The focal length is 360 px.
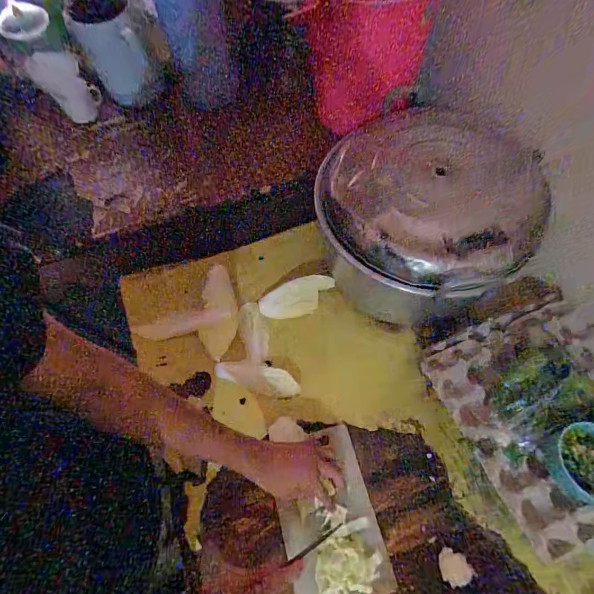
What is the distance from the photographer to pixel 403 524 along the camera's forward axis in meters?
0.573

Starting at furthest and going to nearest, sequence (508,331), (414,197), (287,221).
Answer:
(287,221) > (508,331) > (414,197)

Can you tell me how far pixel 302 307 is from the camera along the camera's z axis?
727 mm

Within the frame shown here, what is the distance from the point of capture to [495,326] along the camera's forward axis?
2.022 feet

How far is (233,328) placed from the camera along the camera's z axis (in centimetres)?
72.5

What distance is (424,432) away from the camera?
0.628 meters

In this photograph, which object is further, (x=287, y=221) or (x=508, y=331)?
(x=287, y=221)

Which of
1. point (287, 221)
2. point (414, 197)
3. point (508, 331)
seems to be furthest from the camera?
point (287, 221)

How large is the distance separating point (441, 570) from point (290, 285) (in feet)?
1.718

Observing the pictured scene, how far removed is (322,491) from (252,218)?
1.635ft

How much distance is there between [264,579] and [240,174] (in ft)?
2.063

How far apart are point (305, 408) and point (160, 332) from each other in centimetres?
32.5

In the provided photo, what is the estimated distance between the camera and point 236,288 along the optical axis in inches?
29.11

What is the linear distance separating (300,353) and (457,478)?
1.112ft

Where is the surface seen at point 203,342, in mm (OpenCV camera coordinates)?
(-187, 90, 712)

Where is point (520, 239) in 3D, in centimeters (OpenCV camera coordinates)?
(30.5, -7.9, 48.8)

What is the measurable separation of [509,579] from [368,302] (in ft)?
1.545

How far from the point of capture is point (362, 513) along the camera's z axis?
56.7 cm

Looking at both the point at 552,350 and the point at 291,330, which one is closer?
the point at 552,350

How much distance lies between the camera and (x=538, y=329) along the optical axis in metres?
0.598

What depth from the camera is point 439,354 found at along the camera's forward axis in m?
0.615

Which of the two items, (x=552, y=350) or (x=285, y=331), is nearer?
(x=552, y=350)

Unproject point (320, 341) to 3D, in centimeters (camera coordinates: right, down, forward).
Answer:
(4.7, 8.8, 71.4)
